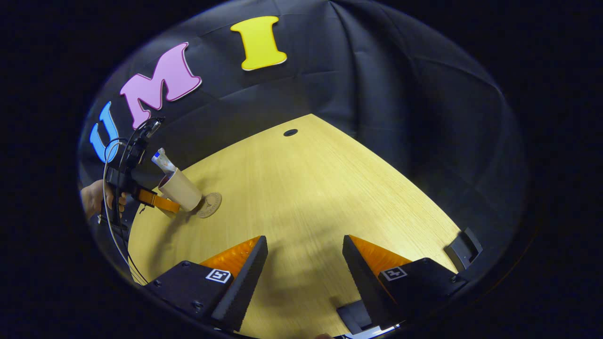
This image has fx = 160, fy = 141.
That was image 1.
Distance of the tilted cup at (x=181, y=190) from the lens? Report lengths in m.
0.268
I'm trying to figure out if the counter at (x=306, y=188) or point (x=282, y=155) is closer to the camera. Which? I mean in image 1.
counter at (x=306, y=188)
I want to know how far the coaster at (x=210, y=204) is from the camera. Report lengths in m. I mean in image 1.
0.335
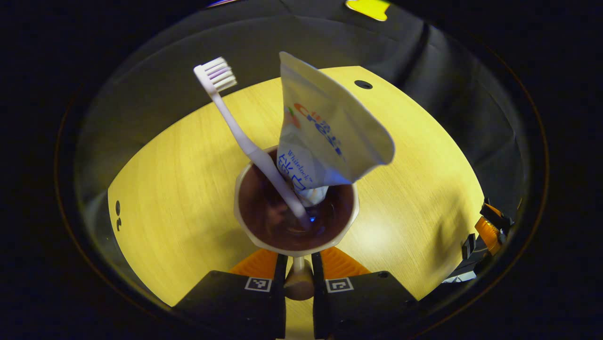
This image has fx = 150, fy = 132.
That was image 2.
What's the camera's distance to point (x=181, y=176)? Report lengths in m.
0.191
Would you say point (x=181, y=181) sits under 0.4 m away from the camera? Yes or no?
yes
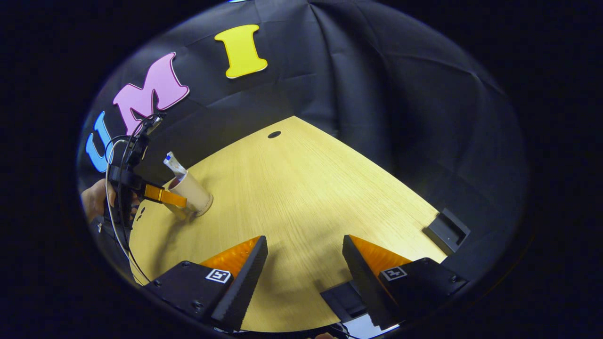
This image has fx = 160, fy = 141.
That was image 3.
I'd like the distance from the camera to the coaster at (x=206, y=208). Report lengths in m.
0.333
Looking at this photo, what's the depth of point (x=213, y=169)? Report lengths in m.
0.498
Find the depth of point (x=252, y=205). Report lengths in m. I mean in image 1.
0.303
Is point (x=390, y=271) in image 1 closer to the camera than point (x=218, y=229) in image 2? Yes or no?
yes
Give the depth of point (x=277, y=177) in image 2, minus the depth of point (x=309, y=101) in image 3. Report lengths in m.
-0.542
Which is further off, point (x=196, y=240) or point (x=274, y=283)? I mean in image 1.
point (x=196, y=240)
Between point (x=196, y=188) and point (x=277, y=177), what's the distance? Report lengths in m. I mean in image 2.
0.169
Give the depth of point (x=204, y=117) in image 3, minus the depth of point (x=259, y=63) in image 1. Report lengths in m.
0.090
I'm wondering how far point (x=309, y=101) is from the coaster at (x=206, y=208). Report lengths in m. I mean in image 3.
0.639
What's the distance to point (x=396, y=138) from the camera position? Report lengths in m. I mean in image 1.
0.490
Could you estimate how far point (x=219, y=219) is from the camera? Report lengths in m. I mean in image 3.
0.294
